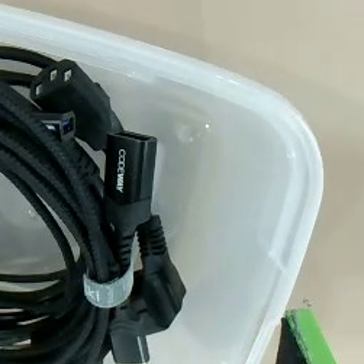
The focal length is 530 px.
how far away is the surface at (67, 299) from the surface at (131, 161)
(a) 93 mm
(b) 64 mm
(a)
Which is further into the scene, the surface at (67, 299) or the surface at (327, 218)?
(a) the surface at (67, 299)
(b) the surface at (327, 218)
(b)
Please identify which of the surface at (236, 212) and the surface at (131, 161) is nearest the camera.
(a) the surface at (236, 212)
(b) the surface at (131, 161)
(b)
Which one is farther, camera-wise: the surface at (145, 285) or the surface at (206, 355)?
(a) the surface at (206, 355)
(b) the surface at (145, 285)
(a)
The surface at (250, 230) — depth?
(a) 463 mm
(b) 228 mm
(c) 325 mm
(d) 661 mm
(c)
